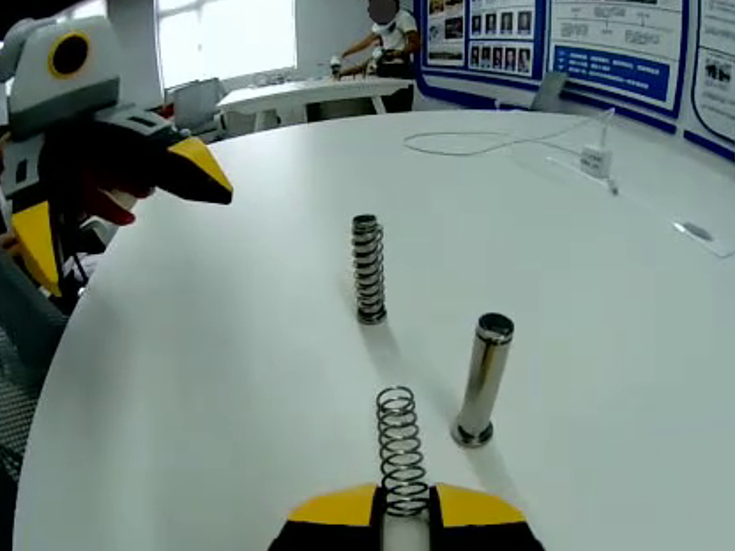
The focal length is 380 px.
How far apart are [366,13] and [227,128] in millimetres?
2612

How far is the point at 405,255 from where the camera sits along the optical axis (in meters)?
0.259

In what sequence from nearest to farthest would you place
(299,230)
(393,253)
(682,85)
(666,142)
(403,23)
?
1. (393,253)
2. (299,230)
3. (682,85)
4. (666,142)
5. (403,23)

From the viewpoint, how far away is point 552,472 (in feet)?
0.378

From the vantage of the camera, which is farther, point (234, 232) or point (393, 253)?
point (234, 232)

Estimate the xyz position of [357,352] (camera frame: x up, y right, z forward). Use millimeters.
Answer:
(-38, -5, 182)

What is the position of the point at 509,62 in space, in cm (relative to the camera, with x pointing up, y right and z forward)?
(190.4, 117.0, 271.5)

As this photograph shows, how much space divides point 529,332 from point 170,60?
4.896 m

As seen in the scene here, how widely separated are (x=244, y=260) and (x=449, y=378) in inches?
7.03

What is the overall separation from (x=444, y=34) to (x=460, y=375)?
439.1 centimetres

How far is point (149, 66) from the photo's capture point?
3415mm

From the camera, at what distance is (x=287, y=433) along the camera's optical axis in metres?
0.143

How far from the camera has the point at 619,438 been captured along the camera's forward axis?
0.121m

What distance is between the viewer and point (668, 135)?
155.0cm

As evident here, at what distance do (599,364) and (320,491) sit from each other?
5.74 inches

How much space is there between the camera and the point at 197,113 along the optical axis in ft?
9.394

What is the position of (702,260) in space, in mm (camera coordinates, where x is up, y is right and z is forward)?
(24, 302, 239)

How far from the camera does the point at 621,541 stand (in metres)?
0.084

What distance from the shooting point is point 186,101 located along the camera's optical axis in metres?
2.808

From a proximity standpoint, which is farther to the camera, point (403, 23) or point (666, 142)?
point (403, 23)

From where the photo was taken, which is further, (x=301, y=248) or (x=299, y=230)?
(x=299, y=230)

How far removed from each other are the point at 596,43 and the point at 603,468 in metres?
2.775

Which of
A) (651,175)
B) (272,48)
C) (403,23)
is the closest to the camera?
(651,175)
